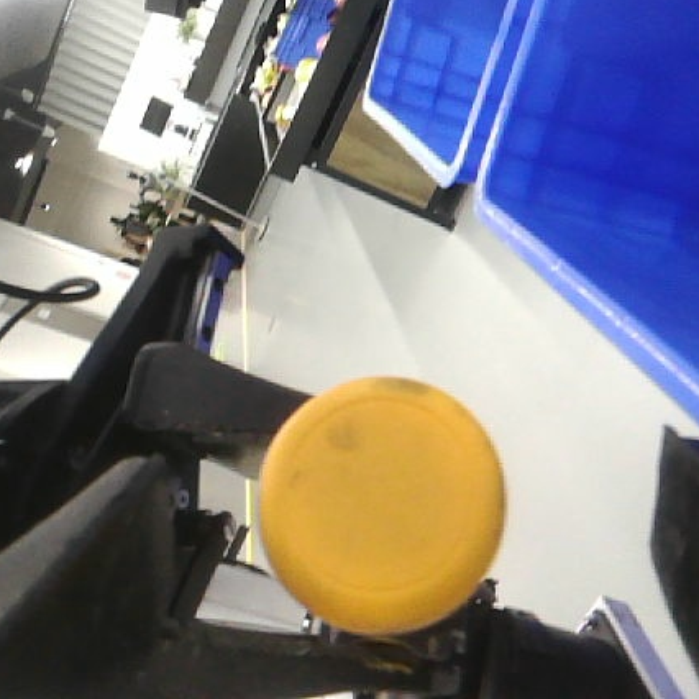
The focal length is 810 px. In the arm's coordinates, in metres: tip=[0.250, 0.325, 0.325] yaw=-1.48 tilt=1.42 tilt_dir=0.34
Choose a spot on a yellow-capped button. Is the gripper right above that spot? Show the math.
Yellow-capped button: at (381, 478)
Where the gripper would land: (441, 516)
Offset right in the picture: about -0.004 m
Offset up in the picture: about 0.006 m
Picture right, in the arm's axes = (cos(yaw), sin(yaw)) = (cos(-1.48), sin(-1.48)) = (0.091, -0.996)
Picture up, in the arm's axes = (-sin(yaw), cos(yaw)) = (0.996, 0.091)
Move = offset right * picture right + offset up * picture up = -0.004 * (0.091, -0.996) + 0.006 * (0.996, 0.091) = (0.006, 0.005) m
Target = tip + move = (0.250, 0.325) + (0.006, 0.005) = (0.256, 0.330) m
Distance to move = sqrt(0.006^2 + 0.005^2) = 0.008 m
Lined up (within 0.02 m)? 0.008 < 0.02, so yes
